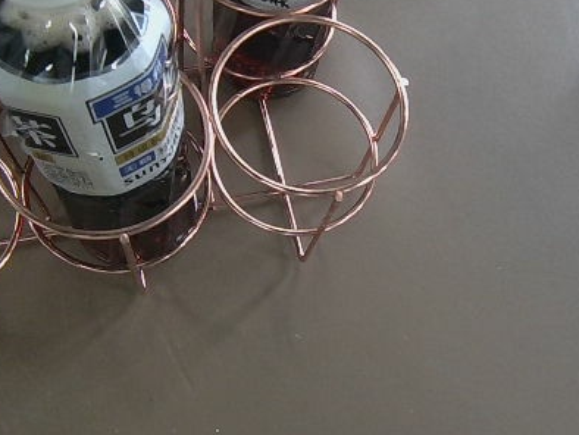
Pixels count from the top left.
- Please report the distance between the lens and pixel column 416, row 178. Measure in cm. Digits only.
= 41.8
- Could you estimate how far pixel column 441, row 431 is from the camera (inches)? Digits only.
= 14.7
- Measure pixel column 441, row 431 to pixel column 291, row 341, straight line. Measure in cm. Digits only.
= 9.6
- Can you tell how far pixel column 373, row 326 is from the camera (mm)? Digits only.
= 386
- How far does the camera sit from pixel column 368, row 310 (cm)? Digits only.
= 38.9
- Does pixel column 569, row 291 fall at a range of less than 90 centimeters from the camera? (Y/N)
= Y
